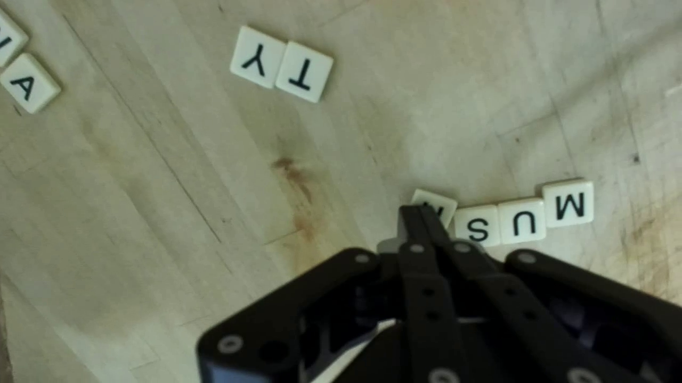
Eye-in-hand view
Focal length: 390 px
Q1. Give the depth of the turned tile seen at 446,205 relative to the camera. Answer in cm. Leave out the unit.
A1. 16.8

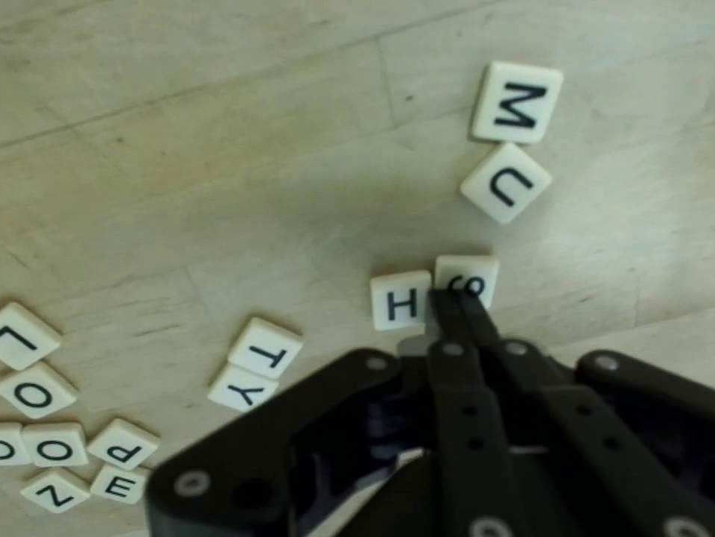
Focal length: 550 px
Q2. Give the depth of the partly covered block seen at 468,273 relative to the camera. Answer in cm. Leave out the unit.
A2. 16.8

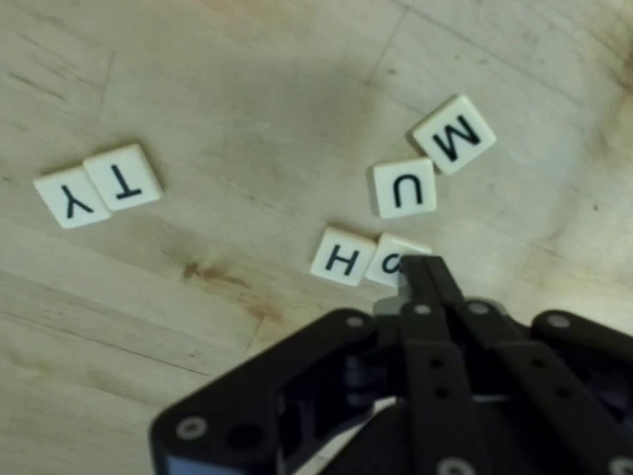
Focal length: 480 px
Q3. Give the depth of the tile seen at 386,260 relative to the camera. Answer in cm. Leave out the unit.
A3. 17.2

